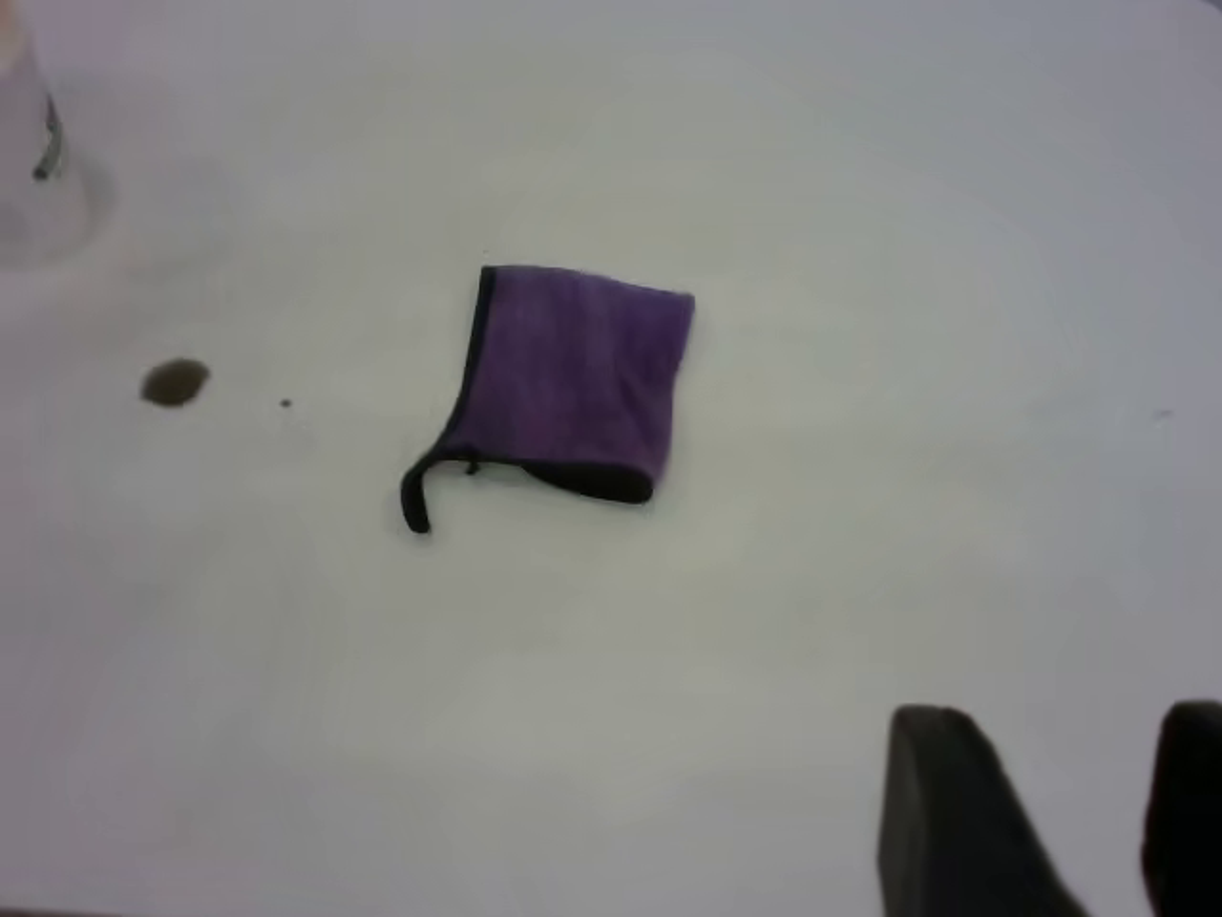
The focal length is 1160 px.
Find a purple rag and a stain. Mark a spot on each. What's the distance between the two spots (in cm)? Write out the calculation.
Purple rag: pixel (575, 354), depth ≈ 58.1 cm
Stain: pixel (172, 383), depth ≈ 59.2 cm
Offset in the image plane ≈ 20.4 cm
Depth offset = 59.2 - 58.1 = 1.1 cm
Total distance = √(offset in the image plane² + depth offset²) = √(20.4² + 1.1²) = 20.4 cm
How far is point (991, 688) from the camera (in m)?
0.493
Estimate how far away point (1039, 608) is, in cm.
51.1
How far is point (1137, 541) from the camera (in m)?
0.525
